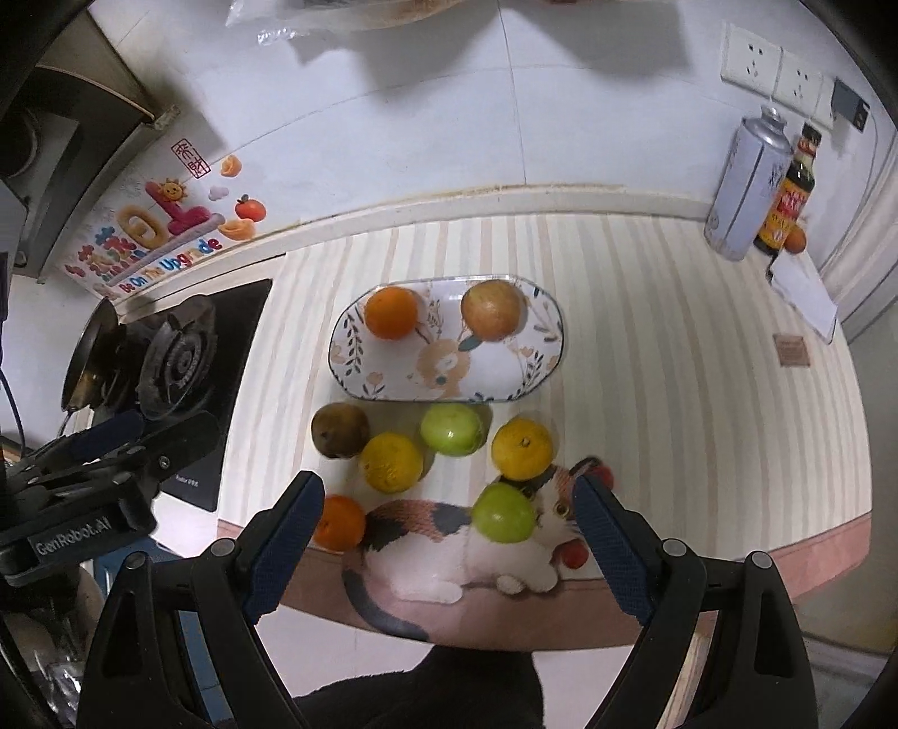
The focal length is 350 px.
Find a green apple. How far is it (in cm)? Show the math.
Pixel: (450, 426)
Opposite edges: (420, 430), (483, 430)
Size in the image = 483 − 420 = 63 px
Real size ≈ 6.0 cm
Depth = focal length × real size ÷ size in the image = 350 × 6.0 ÷ 63 = 33.3 cm
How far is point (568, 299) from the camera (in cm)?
40.0
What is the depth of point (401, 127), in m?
0.350
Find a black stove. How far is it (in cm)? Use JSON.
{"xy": [179, 358], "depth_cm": 51.6}
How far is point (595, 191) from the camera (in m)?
0.408
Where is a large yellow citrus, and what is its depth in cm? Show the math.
Pixel: (522, 451)
Opposite edges: (496, 467), (548, 431)
Size in the image = √((548 − 496)² + (467 − 431)²) = 63 px
Real size ≈ 5.7 cm
Depth = focal length × real size ÷ size in the image = 350 × 5.7 ÷ 63 = 31.7 cm
